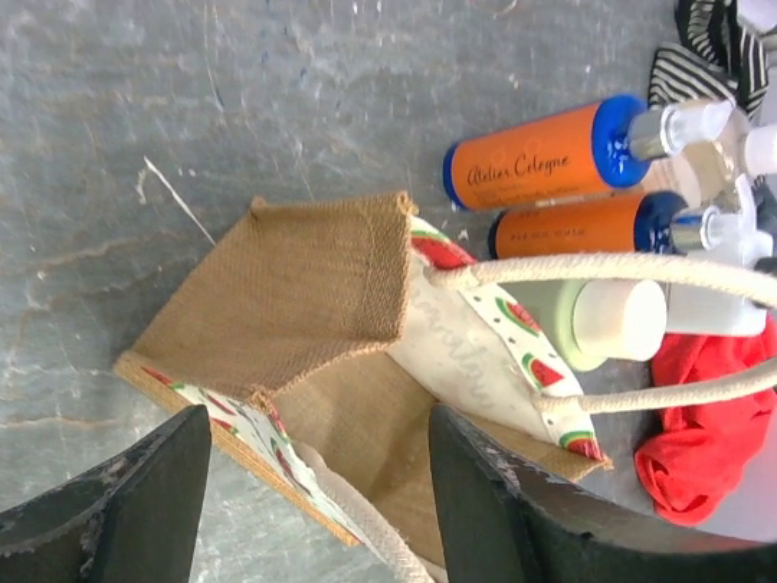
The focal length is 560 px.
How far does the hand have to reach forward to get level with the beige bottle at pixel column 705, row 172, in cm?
24.9 centimeters.
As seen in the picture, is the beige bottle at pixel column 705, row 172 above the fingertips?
Yes.
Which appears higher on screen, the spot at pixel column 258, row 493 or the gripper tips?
The gripper tips.
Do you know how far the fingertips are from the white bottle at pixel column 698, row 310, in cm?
37.1 centimeters.
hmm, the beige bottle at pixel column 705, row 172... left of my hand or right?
Right.
